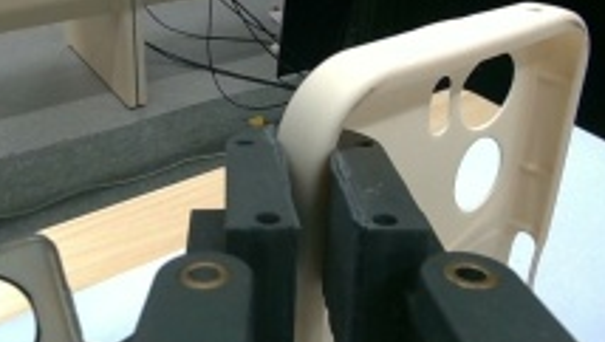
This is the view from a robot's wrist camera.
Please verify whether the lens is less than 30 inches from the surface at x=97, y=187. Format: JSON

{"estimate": false}

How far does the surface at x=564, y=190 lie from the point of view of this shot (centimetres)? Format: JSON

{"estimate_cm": 57}

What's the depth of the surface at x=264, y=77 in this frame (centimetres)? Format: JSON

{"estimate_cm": 212}

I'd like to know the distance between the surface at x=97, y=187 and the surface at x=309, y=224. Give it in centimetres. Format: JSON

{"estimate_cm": 156}

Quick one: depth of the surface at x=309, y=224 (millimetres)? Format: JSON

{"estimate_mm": 106}

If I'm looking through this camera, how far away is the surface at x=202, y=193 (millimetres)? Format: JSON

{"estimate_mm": 555}

